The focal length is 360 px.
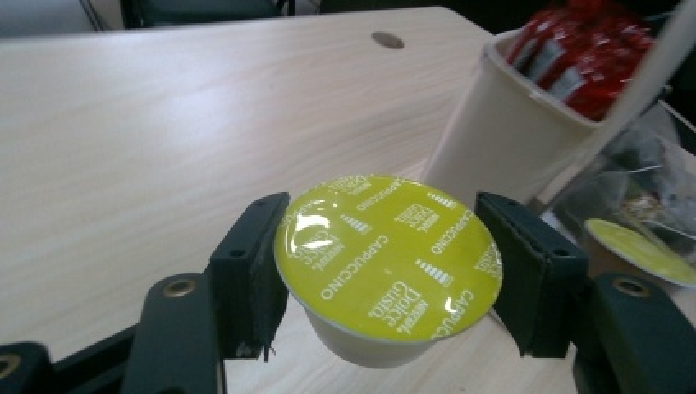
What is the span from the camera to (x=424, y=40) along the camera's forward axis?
545mm

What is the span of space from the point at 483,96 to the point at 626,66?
2.34 inches

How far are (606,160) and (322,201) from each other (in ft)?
0.754

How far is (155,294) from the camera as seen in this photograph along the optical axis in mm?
62

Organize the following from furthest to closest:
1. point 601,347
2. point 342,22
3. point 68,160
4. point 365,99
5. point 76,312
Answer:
point 342,22 > point 365,99 > point 68,160 > point 76,312 > point 601,347

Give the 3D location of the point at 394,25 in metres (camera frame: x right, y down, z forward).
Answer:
(0.073, -0.269, 0.556)

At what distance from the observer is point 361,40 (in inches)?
19.19

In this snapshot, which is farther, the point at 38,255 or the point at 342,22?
the point at 342,22

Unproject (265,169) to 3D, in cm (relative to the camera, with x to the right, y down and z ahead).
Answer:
(-6.4, -2.1, 27.6)

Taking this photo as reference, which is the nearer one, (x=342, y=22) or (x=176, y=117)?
(x=176, y=117)

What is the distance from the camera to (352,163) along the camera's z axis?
0.307 meters

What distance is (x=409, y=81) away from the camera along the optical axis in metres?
0.439

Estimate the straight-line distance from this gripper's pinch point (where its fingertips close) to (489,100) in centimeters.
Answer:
11.0

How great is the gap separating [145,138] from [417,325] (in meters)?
0.271

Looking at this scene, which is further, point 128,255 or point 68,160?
point 68,160

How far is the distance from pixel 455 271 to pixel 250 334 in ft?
0.144

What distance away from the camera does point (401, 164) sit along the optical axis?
1.057ft

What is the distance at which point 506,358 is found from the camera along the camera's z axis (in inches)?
8.57

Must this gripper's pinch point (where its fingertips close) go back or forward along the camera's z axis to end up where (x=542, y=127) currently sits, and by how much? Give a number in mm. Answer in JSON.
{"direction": "forward", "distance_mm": 52}

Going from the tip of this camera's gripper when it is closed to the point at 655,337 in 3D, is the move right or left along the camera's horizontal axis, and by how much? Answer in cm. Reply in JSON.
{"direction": "right", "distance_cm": 3.5}

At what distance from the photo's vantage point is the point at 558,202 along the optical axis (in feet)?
0.685

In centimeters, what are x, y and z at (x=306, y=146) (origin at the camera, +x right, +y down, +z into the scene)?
(-3.6, -4.3, 30.7)

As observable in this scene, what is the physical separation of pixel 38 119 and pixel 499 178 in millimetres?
317

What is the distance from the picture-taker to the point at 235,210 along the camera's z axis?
24.3cm

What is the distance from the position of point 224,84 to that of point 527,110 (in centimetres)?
27.4

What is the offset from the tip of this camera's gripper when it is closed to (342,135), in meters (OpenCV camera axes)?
(-0.015, -0.065, 0.217)

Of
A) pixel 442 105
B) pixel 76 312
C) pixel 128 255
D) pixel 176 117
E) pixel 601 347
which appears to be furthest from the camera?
pixel 442 105
